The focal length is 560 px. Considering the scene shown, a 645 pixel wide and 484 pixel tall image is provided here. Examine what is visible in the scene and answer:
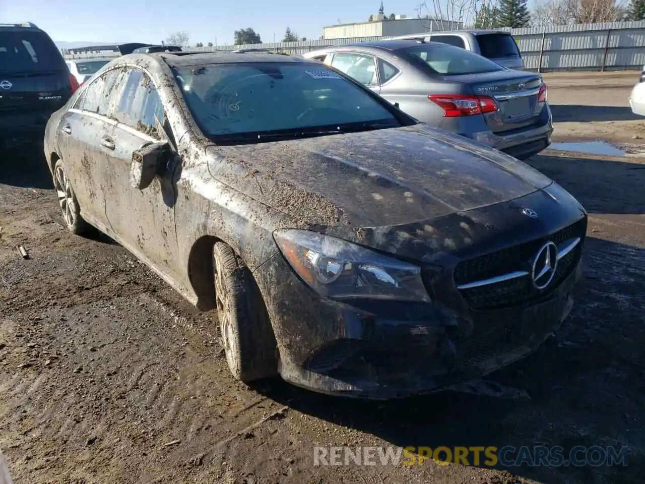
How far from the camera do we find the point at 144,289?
405 centimetres

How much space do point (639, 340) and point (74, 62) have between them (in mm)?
15675

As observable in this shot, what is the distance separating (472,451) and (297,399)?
2.84 ft

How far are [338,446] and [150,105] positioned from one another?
235 centimetres

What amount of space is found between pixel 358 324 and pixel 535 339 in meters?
0.90

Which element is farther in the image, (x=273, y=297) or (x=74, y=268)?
(x=74, y=268)

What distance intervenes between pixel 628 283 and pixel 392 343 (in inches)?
97.6

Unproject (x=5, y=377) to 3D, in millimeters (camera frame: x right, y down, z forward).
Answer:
(-1713, 732, 3002)

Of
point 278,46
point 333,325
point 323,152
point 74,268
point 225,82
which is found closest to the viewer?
point 333,325

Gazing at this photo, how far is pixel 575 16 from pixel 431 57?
180 feet

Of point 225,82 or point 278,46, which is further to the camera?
point 278,46

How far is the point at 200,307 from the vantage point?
3166 mm

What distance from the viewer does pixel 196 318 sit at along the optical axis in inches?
141

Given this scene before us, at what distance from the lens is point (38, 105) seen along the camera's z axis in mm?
7539

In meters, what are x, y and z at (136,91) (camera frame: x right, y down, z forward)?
(-1.25, -1.01, 3.73)

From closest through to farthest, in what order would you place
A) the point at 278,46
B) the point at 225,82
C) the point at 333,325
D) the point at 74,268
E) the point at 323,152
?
1. the point at 333,325
2. the point at 323,152
3. the point at 225,82
4. the point at 74,268
5. the point at 278,46

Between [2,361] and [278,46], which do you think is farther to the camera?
[278,46]

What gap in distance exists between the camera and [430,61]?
22.2 feet

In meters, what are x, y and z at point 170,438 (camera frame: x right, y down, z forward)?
(-0.68, 0.89, 2.50)

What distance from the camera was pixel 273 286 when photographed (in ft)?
7.77

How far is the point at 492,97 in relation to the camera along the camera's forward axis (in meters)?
5.66

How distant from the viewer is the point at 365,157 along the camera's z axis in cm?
294

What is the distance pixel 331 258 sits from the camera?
2.24m
